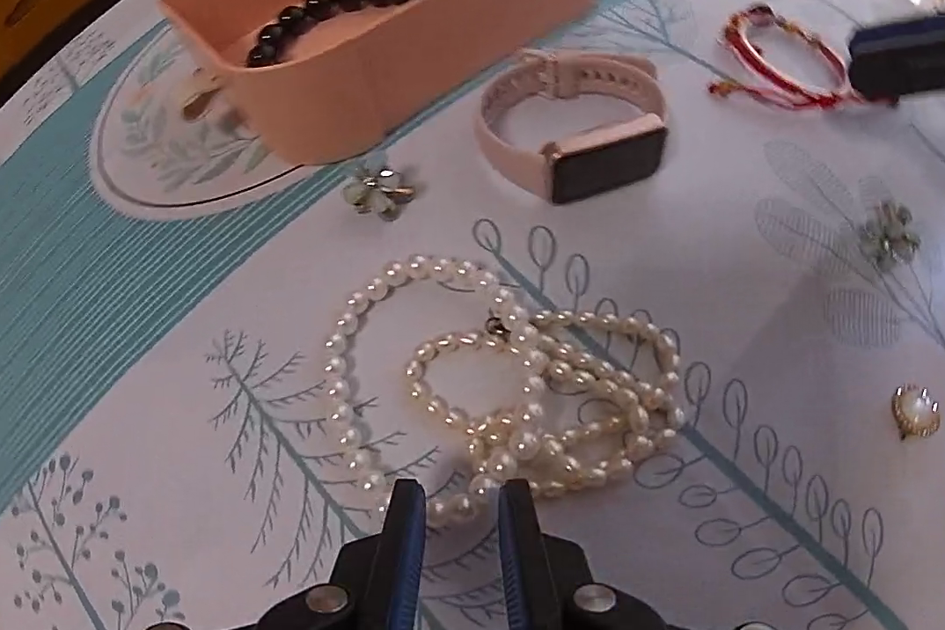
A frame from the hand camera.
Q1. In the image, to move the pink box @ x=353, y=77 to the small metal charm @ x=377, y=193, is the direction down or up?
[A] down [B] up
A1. A

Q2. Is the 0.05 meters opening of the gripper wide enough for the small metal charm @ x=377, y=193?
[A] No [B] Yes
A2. B

